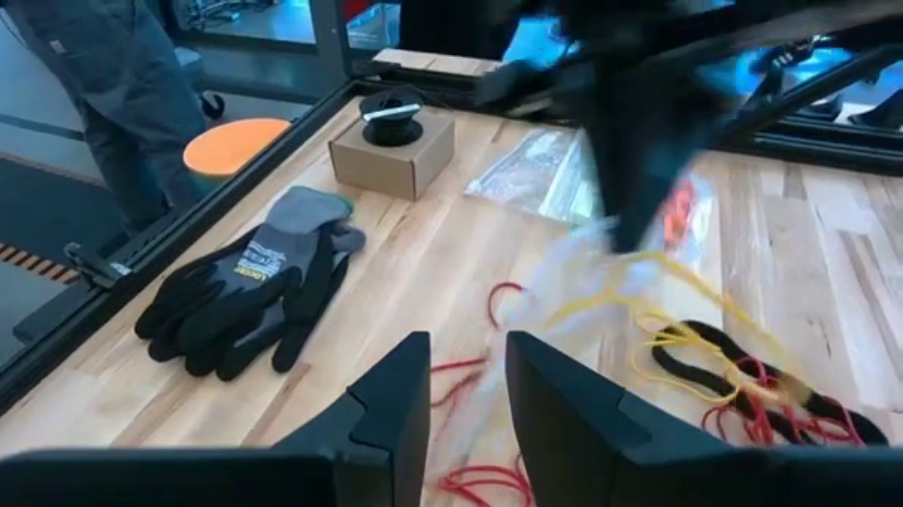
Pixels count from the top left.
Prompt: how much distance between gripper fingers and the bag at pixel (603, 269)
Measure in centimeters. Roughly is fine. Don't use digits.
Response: Thirty-seven centimetres.

